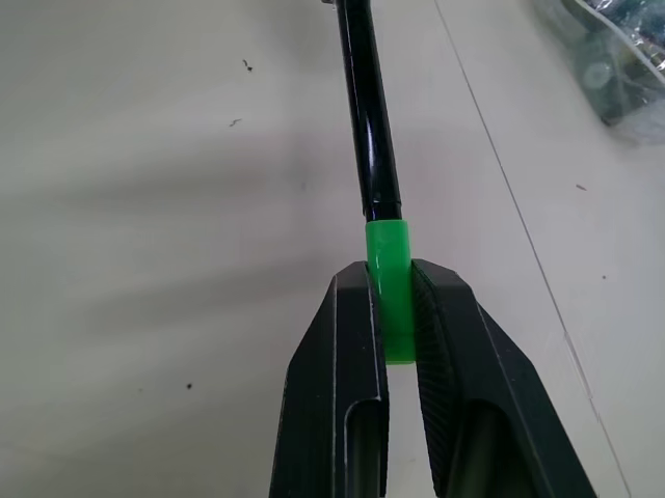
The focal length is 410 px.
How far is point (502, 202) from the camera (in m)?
0.26
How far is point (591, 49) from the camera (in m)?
0.34
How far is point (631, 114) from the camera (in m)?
0.34
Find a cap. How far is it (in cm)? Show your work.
Pixel: (388, 249)
Opposite edges: (387, 220), (394, 363)
Span in the image = sqrt((394 - 387)^2 + (363 - 220)^2) = 143 px
Actual span: about 3.3 cm
Depth = focal length * actual span / span in the image = 410 * 3.3 / 143 = 9.5 cm
